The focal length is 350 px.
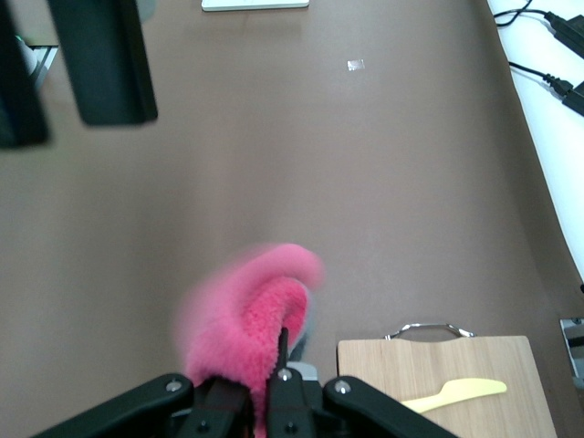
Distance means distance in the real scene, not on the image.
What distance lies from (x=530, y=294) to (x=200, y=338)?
493mm

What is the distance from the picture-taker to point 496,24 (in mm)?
697

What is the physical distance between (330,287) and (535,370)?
26.5 cm

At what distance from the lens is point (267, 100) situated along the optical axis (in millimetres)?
648

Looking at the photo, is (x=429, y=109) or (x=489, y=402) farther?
(x=429, y=109)

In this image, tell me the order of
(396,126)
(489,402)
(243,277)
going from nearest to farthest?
(243,277)
(489,402)
(396,126)

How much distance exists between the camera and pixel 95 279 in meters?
0.520

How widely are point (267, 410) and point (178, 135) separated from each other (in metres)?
0.602

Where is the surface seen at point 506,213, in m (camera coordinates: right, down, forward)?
(0.316, -0.010, 0.520)

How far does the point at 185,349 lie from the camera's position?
1.536 feet

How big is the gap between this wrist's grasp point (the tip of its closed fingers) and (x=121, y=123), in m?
0.128

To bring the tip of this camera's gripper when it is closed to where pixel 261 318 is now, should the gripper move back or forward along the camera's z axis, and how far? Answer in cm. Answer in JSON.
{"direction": "back", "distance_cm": 3.5}

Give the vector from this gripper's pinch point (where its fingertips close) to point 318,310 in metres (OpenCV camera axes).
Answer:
(0.043, 0.062, 0.314)

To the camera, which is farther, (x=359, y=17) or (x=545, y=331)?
(x=359, y=17)

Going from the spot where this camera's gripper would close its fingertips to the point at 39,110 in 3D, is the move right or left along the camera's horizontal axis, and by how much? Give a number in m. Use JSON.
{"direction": "left", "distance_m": 0.091}

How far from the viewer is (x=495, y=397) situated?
16.27 inches

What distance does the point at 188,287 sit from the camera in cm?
50.5

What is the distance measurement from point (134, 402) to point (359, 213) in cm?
46.3

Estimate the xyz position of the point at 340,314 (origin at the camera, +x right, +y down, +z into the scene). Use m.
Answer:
(0.063, 0.126, 0.474)

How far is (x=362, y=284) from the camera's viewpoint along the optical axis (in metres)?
0.489

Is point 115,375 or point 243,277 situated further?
point 115,375

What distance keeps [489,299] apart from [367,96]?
39.3cm

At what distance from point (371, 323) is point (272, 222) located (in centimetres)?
20.5

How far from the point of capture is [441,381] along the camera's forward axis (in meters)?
0.424

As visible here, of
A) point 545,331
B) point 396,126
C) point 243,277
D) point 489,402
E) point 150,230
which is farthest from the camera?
point 396,126

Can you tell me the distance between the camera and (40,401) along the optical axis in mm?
453

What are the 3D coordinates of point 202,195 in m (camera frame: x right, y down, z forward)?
(-0.148, -0.040, 0.569)
